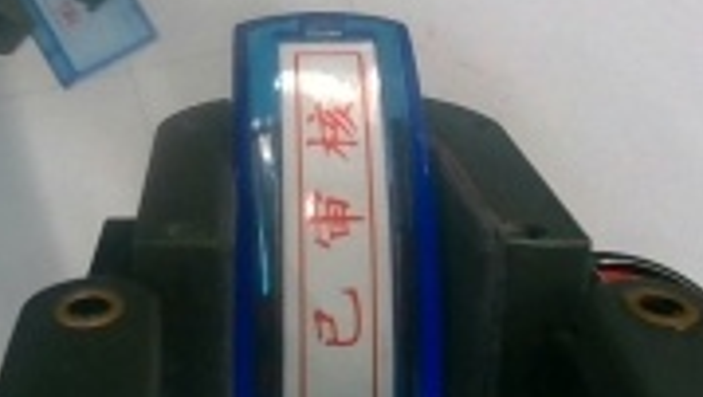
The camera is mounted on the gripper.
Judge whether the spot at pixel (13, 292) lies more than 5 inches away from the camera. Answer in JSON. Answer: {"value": true}
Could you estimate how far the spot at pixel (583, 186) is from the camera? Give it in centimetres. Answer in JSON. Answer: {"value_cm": 30.0}
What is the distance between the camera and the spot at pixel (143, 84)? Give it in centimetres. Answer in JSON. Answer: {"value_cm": 30.7}
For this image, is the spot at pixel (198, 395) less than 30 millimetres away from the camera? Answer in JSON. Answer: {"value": false}
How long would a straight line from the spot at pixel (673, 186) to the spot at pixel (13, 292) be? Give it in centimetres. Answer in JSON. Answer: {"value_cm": 21.9}
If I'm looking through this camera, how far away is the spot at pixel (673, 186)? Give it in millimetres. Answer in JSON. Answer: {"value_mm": 304}
